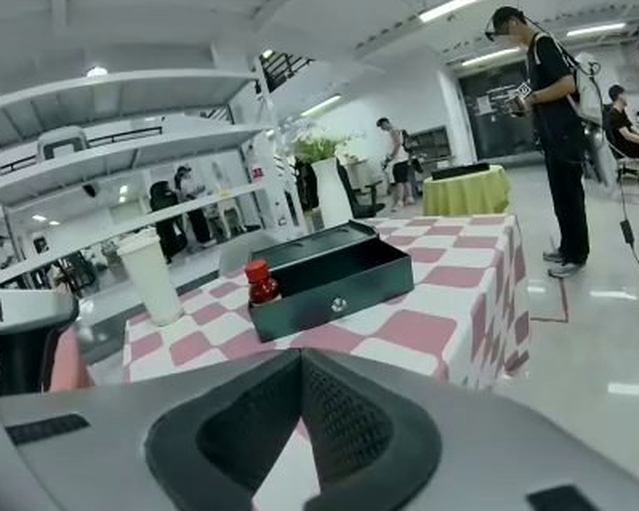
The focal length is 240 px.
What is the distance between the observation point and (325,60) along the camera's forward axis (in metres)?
2.934

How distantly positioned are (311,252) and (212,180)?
5.295 m

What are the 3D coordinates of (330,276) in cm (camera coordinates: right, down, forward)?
(2.1, 3.9, 44.7)

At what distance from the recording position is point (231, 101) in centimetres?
196.3

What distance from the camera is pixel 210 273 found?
1396mm

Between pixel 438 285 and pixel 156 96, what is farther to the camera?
pixel 156 96

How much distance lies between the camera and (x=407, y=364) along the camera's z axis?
0.778ft

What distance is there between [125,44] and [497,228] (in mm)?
3270

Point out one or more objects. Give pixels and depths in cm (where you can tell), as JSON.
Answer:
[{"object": "bottle", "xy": [260, 285], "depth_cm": 32.8}, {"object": "box", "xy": [340, 276]}, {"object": "person", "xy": [556, 144]}]

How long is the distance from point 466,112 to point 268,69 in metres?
4.769

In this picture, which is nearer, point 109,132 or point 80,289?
point 80,289

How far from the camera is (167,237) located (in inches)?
101.38

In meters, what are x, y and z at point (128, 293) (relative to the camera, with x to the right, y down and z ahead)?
(-1.202, 0.271, 1.284)

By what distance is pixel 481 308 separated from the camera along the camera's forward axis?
0.297m

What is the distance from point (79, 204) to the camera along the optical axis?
4.192 meters

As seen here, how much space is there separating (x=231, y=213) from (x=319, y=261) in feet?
15.550

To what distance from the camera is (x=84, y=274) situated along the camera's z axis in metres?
3.689

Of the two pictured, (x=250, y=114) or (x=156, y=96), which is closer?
(x=156, y=96)
